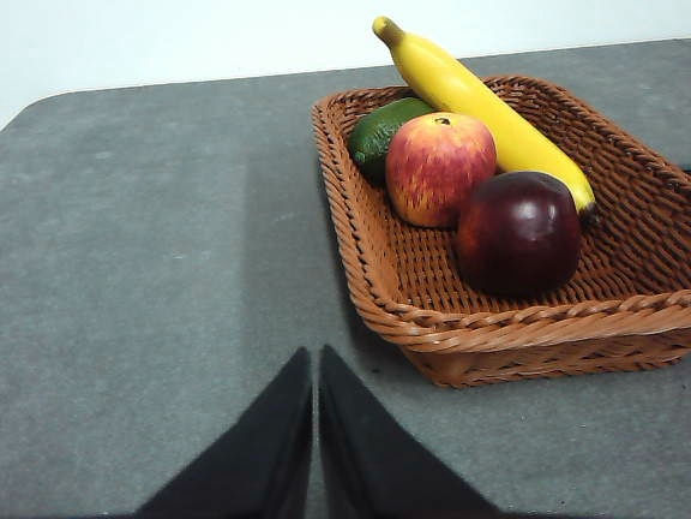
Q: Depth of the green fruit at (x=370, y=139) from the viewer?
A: roughly 38.9 centimeters
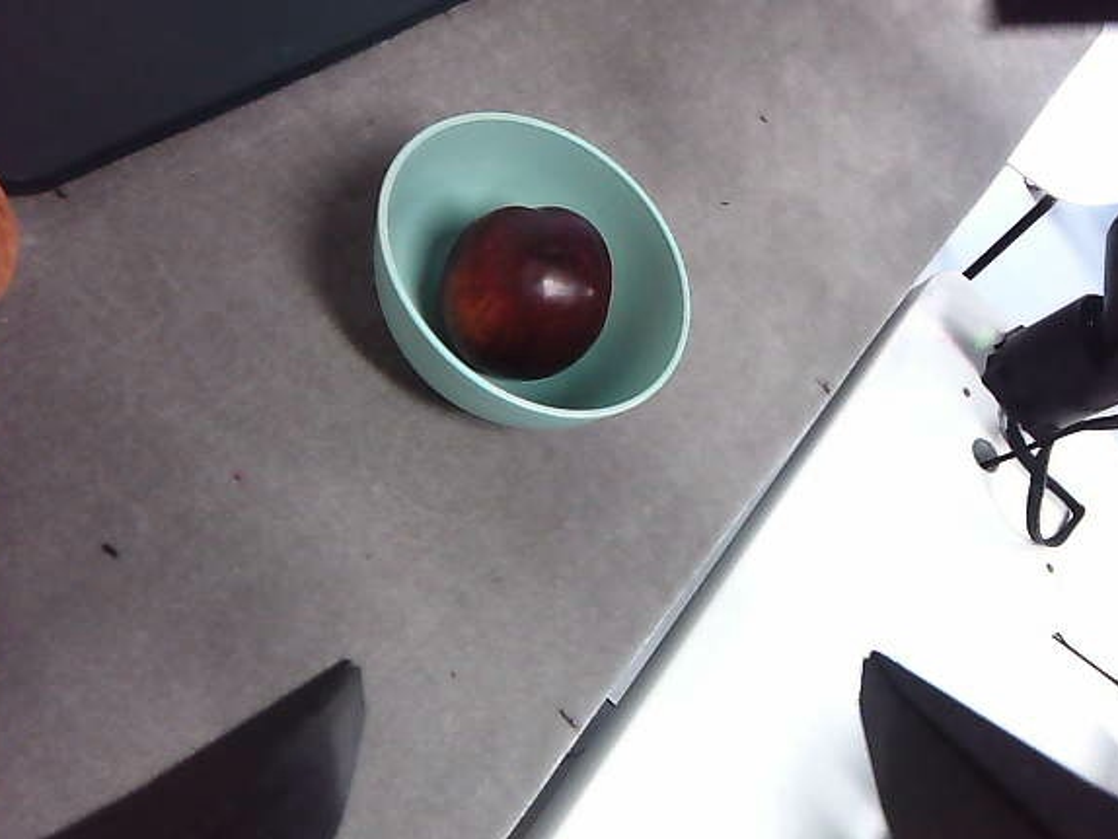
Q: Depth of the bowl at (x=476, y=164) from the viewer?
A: roughly 33.7 centimeters
